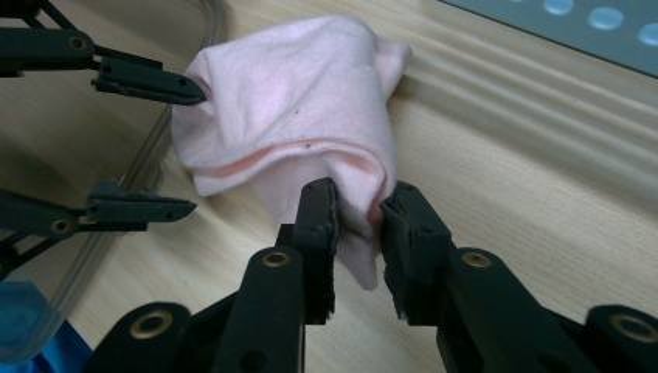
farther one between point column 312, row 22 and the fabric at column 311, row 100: Point column 312, row 22
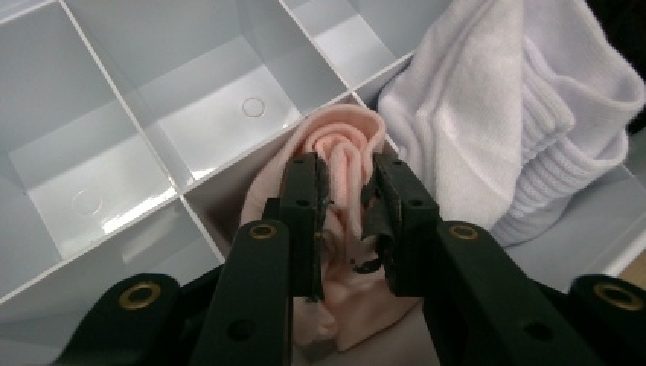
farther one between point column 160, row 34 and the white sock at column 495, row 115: Point column 160, row 34
